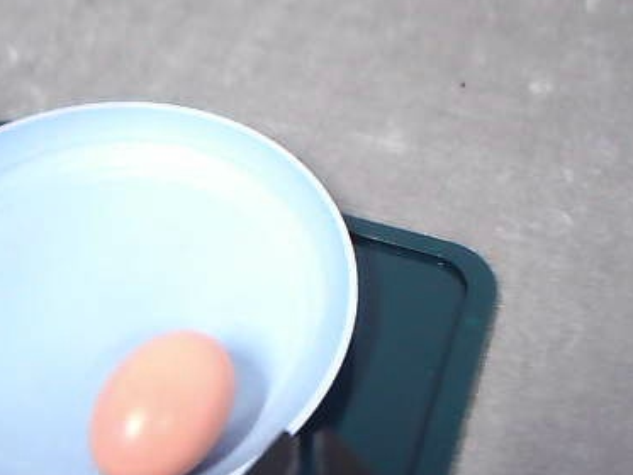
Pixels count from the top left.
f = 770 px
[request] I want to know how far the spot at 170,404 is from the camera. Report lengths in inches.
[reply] Around 9.8 in
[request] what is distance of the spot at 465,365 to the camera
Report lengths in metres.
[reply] Around 0.299 m
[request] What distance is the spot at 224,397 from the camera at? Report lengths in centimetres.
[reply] Around 25.6 cm
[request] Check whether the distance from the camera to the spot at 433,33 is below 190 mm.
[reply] No
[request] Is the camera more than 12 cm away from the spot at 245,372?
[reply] Yes
